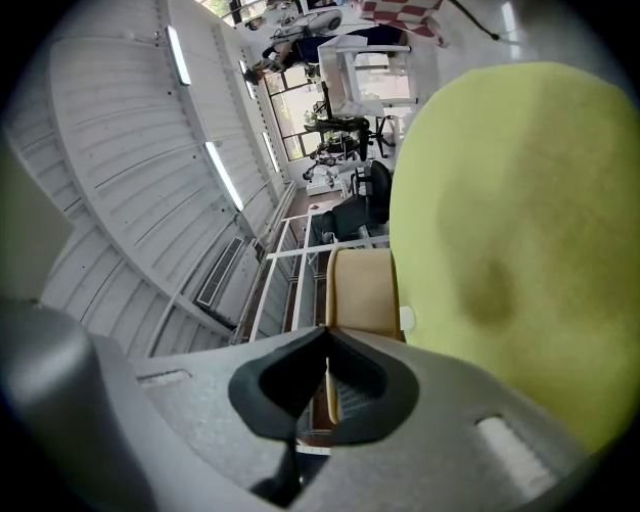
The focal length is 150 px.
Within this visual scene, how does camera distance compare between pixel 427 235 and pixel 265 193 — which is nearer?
pixel 427 235

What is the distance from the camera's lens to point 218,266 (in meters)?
2.129

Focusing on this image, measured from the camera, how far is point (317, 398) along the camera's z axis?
4.676 feet

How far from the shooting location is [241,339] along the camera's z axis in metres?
2.068

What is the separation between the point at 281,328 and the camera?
6.742 feet

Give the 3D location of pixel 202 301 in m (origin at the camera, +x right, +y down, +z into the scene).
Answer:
(-1.519, 0.597, 1.714)

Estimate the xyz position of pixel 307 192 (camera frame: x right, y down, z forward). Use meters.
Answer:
(-0.469, -2.285, 5.352)

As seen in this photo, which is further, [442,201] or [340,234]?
[340,234]

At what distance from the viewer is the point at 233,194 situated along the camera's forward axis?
2372mm

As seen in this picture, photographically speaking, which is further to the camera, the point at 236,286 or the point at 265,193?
the point at 265,193

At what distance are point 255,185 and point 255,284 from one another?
2778 millimetres

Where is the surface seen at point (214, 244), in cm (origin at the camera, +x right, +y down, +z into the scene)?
(-180.5, -18.8, 236.9)

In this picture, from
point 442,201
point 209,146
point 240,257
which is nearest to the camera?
point 442,201

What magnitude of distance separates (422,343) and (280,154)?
19.975ft

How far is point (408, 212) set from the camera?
0.321 m

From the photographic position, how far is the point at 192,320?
172.6cm

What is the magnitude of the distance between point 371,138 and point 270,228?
2.960m

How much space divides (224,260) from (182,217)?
89.9cm

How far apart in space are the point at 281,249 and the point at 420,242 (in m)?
2.341

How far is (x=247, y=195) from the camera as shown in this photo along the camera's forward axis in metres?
3.526

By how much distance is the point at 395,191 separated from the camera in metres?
0.370

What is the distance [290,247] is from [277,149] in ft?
13.296

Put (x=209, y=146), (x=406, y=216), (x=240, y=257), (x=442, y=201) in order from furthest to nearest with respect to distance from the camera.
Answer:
(x=240, y=257), (x=209, y=146), (x=406, y=216), (x=442, y=201)
